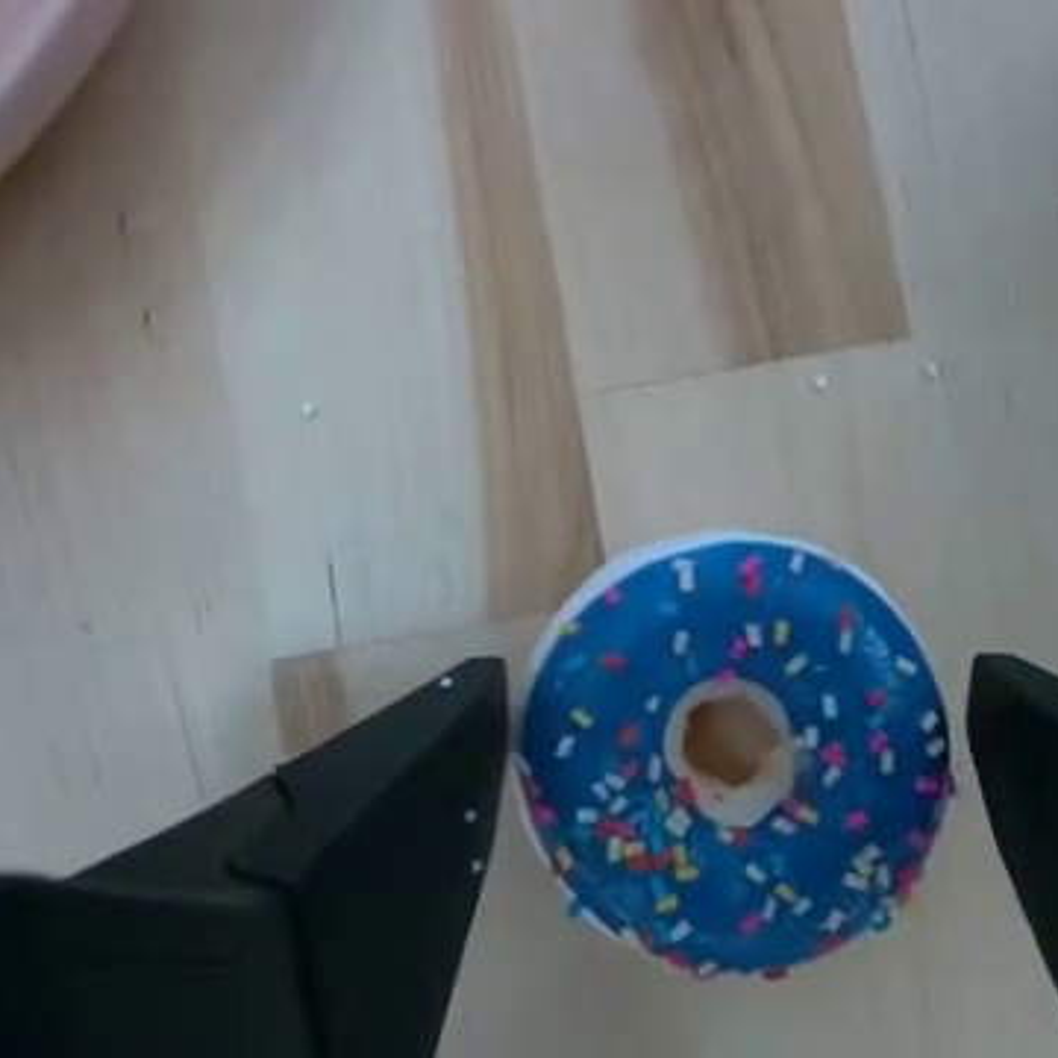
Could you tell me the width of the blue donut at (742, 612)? 46 mm.
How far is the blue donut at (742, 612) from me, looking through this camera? 99 mm.
